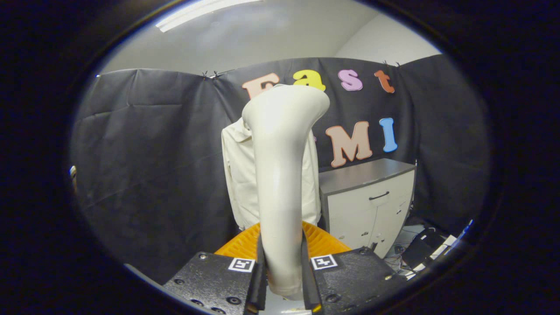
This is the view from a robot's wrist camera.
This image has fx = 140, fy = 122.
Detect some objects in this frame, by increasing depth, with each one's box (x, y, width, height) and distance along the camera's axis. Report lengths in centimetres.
- white cabinet: [319, 159, 97, 99], 54.1 cm
- white jacket: [221, 118, 100, 112], 60.1 cm
- orange letter: [374, 70, 21, 23], 78.8 cm
- pink letter: [338, 70, 25, 21], 82.7 cm
- yellow letter: [293, 70, 33, 21], 83.8 cm
- orange letter: [242, 73, 38, 26], 85.9 cm
- blue letter: [379, 118, 19, 34], 86.5 cm
- orange letter: [326, 121, 47, 47], 91.4 cm

